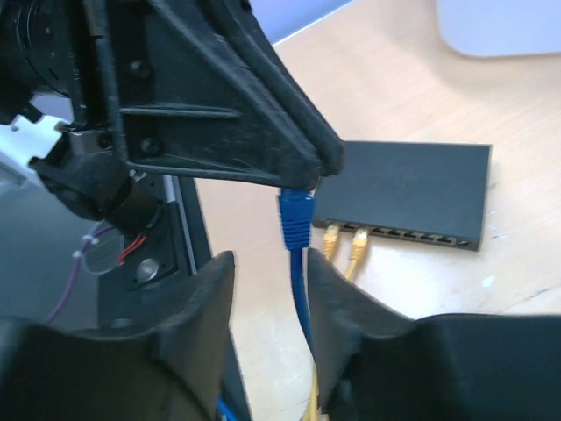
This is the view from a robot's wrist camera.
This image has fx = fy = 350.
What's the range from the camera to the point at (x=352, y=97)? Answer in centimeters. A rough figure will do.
45 centimeters.
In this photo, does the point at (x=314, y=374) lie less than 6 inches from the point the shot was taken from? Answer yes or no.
No.
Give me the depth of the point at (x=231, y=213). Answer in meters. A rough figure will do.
0.42 meters.
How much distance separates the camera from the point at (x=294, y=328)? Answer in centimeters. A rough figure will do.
32 centimeters.
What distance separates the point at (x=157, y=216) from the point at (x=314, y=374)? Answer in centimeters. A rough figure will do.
27 centimeters.
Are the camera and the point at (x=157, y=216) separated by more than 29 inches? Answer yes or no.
No.
